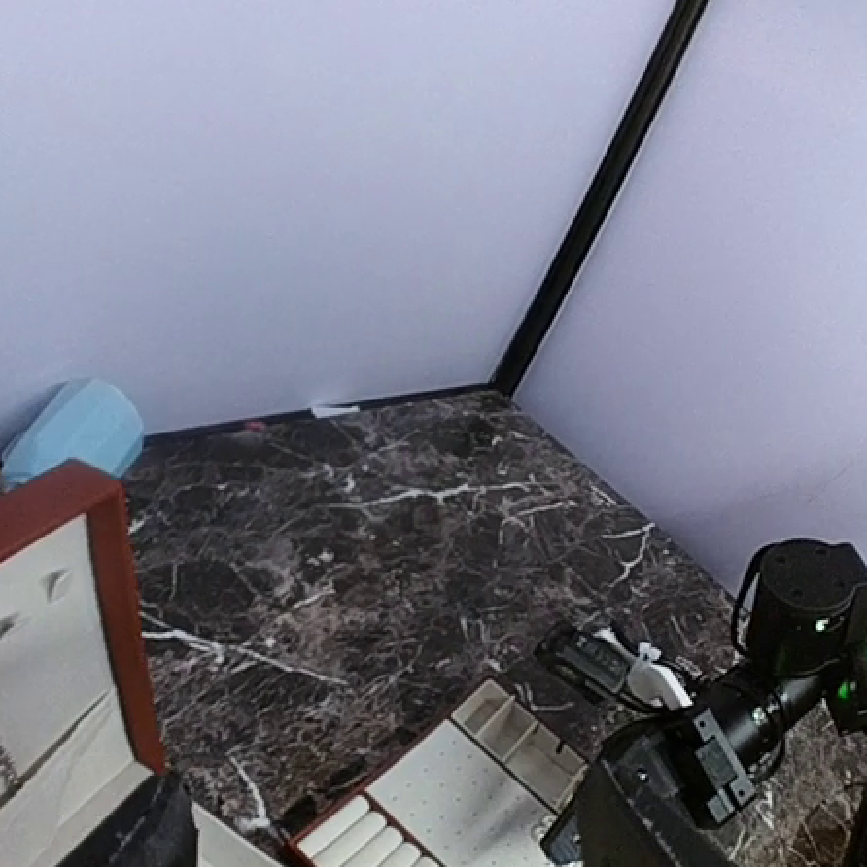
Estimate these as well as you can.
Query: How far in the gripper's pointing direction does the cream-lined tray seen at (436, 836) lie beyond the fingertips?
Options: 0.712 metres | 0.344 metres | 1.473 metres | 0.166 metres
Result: 0.166 metres
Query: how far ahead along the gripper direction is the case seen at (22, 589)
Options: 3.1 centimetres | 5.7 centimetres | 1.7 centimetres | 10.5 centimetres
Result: 10.5 centimetres
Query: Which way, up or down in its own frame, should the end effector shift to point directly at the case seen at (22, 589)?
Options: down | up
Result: down
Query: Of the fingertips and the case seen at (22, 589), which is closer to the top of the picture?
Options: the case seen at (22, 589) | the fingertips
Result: the case seen at (22, 589)
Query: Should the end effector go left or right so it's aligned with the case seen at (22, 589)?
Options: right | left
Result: left
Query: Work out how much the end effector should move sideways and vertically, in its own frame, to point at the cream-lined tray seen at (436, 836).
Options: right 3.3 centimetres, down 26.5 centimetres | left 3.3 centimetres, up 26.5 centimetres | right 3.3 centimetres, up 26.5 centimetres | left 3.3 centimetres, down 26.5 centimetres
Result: right 3.3 centimetres, down 26.5 centimetres
